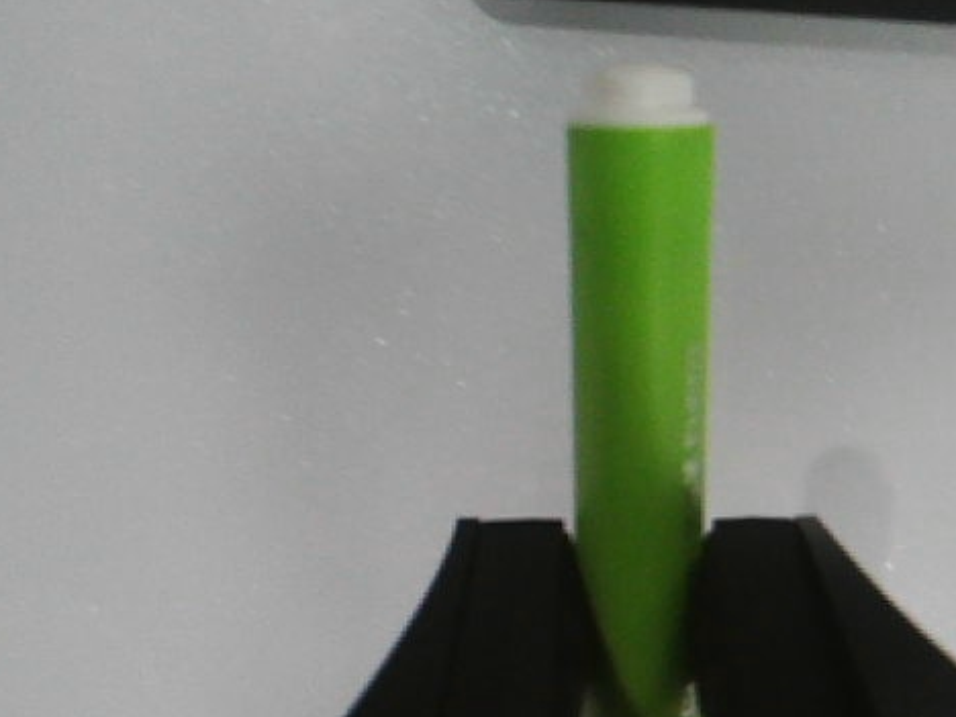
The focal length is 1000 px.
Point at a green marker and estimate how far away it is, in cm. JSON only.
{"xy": [640, 135], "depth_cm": 9.5}
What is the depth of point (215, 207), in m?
0.206
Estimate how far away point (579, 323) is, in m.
0.103
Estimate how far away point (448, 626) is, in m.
0.094
